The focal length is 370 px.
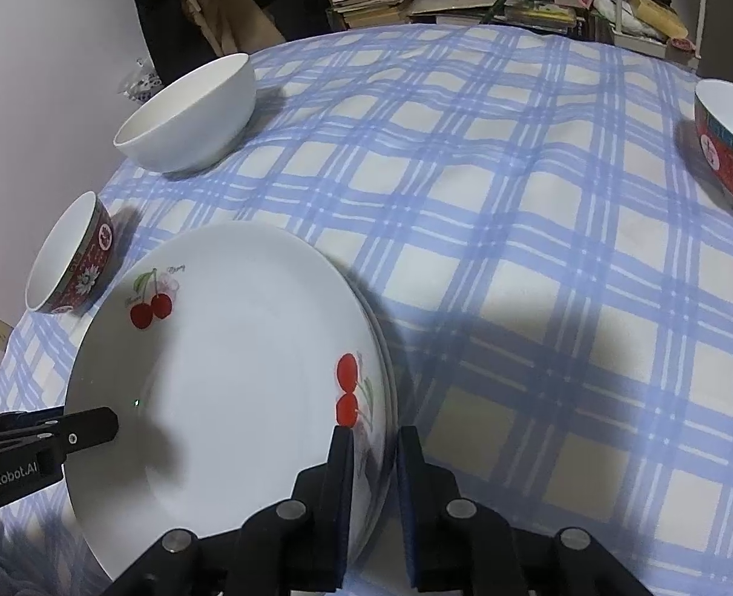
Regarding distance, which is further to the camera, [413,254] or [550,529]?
[413,254]

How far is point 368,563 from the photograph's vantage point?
0.377 feet

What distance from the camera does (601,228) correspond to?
0.491 feet

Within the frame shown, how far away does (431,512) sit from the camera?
0.073m

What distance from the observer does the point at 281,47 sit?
0.429 meters

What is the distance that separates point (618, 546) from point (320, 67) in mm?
420

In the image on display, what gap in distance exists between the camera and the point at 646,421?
4.27 inches

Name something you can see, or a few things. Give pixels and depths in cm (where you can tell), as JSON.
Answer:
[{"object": "pale lilac wall", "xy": [11, 62]}, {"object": "blue-and-white checked tablecloth", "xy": [526, 255], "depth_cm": 15.4}]

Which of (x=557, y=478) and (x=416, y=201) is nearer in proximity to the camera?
(x=557, y=478)

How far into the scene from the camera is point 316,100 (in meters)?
0.283

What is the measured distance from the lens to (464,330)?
0.486 ft

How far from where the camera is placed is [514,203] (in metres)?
0.169

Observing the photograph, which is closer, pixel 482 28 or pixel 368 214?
pixel 368 214

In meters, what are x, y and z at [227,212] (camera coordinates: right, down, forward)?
(-0.093, -0.059, 0.236)

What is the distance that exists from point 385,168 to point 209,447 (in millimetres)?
175

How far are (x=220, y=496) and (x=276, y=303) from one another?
3.62 inches

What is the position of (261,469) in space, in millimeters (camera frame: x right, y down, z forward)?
(-45, 72, 143)

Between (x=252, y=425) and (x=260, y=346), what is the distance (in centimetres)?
3.6
